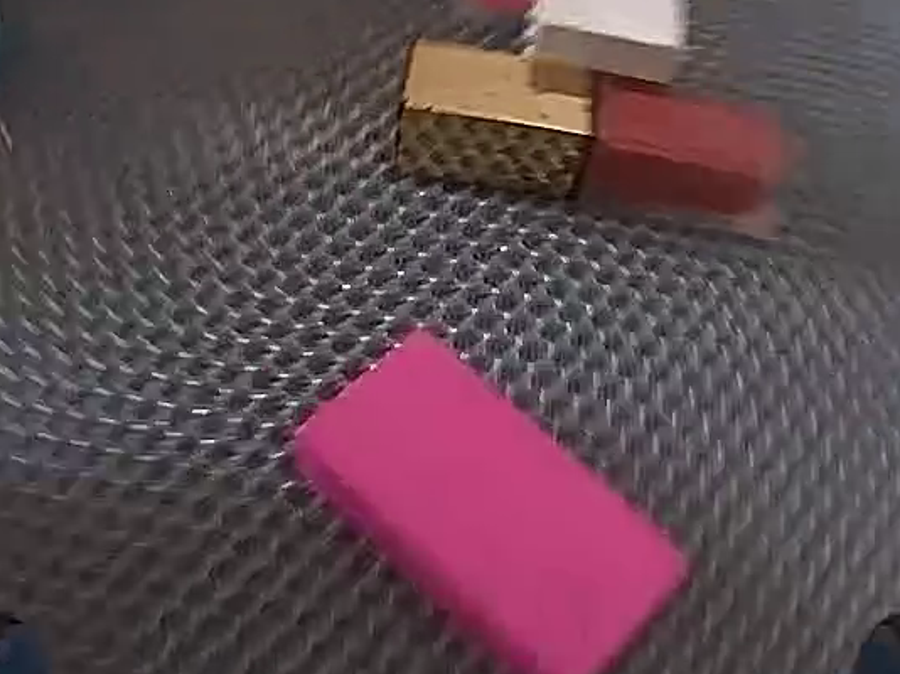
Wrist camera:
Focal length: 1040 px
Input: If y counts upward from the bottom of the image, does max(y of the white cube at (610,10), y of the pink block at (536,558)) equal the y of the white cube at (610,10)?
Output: Yes
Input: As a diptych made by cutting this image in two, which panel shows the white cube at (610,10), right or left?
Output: Right
